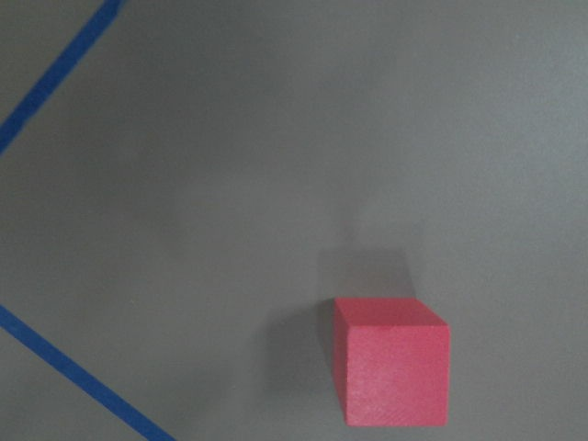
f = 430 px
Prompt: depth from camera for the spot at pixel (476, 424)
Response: 25.7 centimetres

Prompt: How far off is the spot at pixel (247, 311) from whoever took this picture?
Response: 24.6 centimetres

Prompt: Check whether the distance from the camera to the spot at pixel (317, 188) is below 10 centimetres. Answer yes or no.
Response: no

